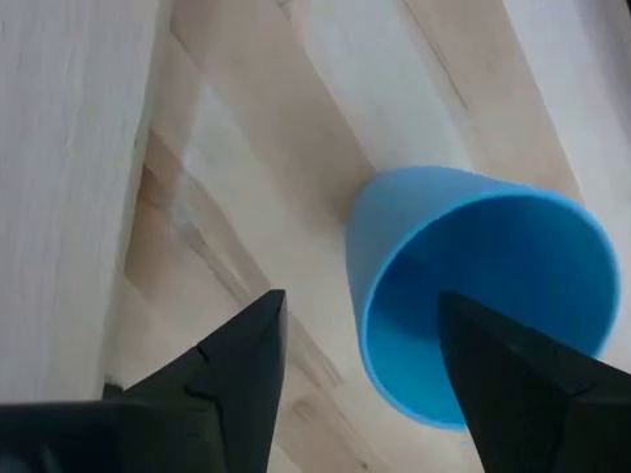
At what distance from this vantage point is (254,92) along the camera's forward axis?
0.192m

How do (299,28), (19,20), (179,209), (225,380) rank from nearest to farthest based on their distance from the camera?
1. (225,380)
2. (19,20)
3. (299,28)
4. (179,209)

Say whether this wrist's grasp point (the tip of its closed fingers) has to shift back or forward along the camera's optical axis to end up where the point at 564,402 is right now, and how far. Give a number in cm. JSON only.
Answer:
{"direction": "back", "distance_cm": 4.9}

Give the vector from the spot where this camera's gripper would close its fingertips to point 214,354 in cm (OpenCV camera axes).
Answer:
(-3.1, 0.1, -3.9)

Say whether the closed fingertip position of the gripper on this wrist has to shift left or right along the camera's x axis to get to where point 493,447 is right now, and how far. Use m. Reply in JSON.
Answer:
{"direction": "right", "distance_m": 0.019}

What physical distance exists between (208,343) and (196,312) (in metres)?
0.156

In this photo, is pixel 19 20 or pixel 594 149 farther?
pixel 594 149

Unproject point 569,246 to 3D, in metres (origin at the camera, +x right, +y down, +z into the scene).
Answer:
(0.080, 0.003, 0.131)

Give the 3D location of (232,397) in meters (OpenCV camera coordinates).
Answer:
(-0.012, 0.023, 0.061)

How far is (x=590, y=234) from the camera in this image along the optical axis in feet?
0.386

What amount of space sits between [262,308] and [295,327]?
0.143m

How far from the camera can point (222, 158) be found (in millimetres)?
200

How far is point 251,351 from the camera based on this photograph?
0.235ft

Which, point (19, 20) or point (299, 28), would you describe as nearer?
point (19, 20)

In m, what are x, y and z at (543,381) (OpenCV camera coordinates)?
(0.035, 0.023, 0.065)

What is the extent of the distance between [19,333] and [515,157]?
234 millimetres

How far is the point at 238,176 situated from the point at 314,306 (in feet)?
0.258

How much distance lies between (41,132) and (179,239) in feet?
0.253

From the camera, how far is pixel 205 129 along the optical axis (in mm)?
195

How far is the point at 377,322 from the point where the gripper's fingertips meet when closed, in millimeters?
56

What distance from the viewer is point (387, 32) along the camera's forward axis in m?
0.188

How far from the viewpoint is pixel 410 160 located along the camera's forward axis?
207mm

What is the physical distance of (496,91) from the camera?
199mm

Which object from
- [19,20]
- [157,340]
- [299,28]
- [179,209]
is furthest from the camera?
[157,340]

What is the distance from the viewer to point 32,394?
0.180 m

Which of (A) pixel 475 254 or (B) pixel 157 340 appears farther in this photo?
(B) pixel 157 340

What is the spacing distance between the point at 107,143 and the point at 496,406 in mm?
144
